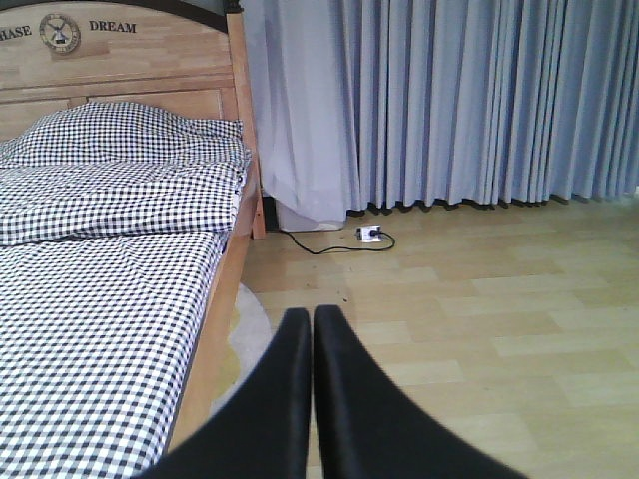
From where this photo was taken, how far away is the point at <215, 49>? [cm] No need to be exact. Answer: 210 centimetres
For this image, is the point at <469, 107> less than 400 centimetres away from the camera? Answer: yes
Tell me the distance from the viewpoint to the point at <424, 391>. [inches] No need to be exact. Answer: 56 inches
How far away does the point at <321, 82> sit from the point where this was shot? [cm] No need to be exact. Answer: 226 centimetres
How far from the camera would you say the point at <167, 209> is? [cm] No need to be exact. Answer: 136 centimetres
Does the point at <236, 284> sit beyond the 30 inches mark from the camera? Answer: yes
